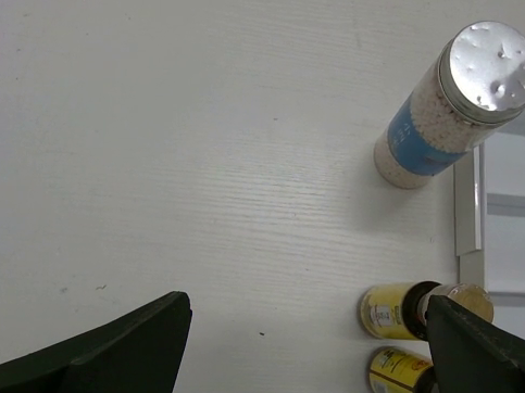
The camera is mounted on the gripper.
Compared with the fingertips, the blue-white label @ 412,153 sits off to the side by 2.8 in right.
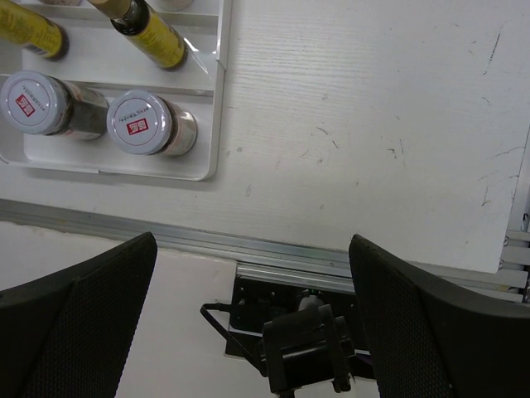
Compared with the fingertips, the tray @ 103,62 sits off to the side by 7.7 in left.
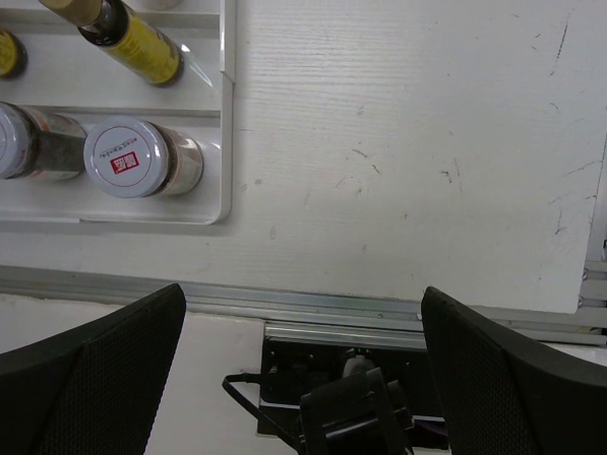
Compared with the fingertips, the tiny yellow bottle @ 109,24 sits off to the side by 5.3 in left.
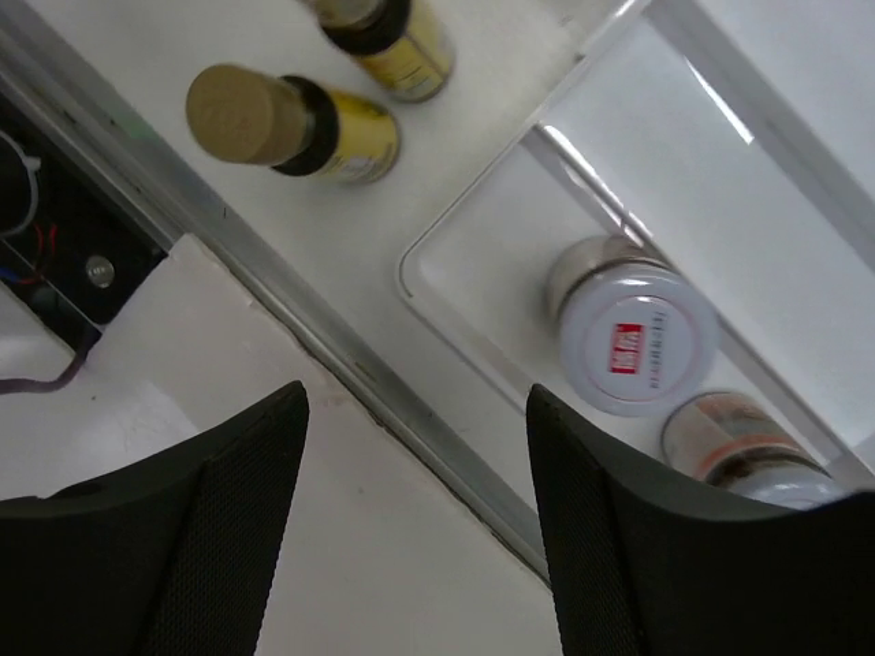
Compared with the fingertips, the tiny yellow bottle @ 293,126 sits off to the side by 1.6 in left.
